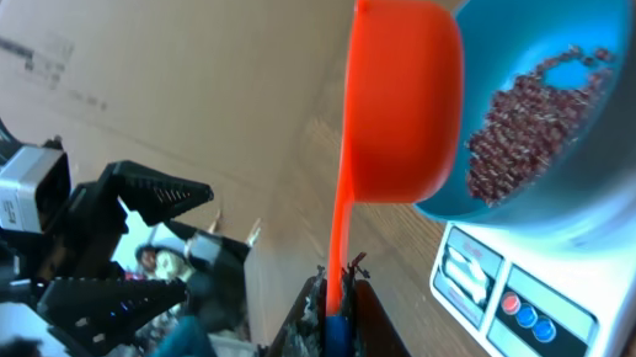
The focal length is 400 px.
Input: I need to center on the white scale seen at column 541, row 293. Shift left or right?
Output: right
Input: How far is the bowl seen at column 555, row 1 displaced sideways from the gripper fingers?
Output: right by 12.9 centimeters
Input: 11 centimeters forward along the gripper axis — would that still leave it short of the bowl? Write 1 for yes and 0 for no.
Output: 1
Input: how far is the white scale in front of gripper along the direction its pointing
Output: 11.1 centimeters
